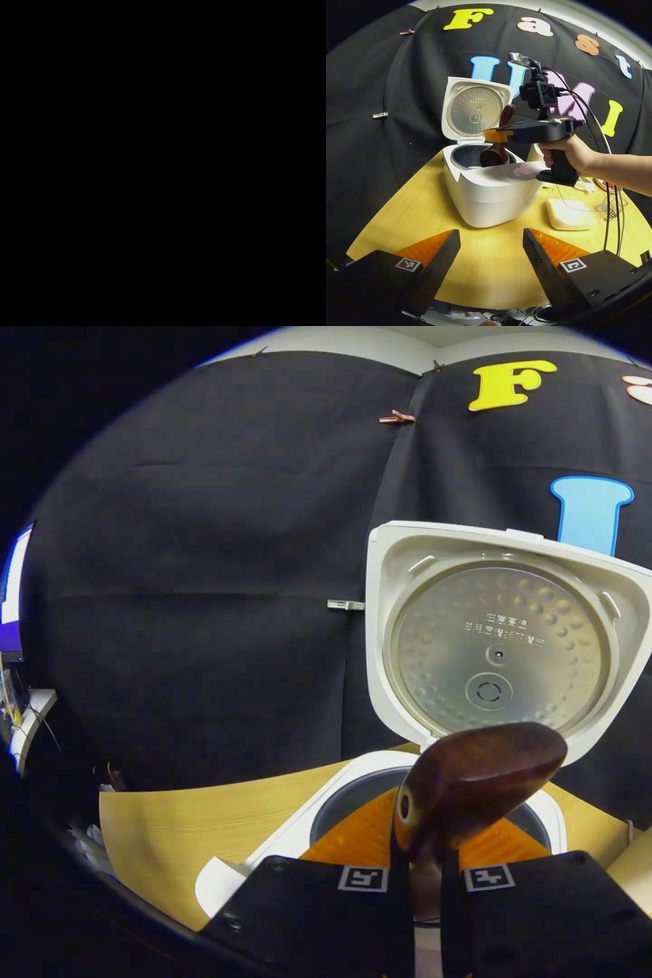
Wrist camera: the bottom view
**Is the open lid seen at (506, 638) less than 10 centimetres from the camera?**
no

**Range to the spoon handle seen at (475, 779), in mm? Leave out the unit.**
52

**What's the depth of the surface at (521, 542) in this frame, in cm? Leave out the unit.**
15.0

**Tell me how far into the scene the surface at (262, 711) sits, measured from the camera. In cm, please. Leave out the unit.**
95.6

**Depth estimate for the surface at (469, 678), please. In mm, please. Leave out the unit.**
228

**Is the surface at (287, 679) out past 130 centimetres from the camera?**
no

